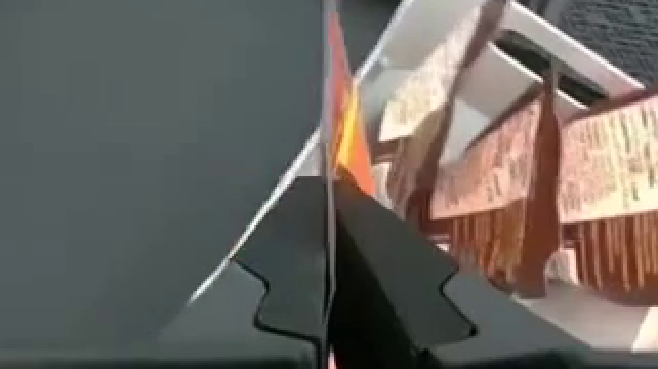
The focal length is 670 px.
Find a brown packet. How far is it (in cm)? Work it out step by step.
Pixel: (652, 251)
Edges: (620, 96), (657, 304)
Apparent size = √((657 − 620)² + (304 − 96)²) = 211 px
True size ≈ 7.8 cm
Depth = focal length × true size / apparent size = 670 × 7.8 / 211 = 24.8 cm
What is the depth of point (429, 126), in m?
0.24
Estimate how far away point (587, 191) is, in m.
0.27
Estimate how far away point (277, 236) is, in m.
0.08
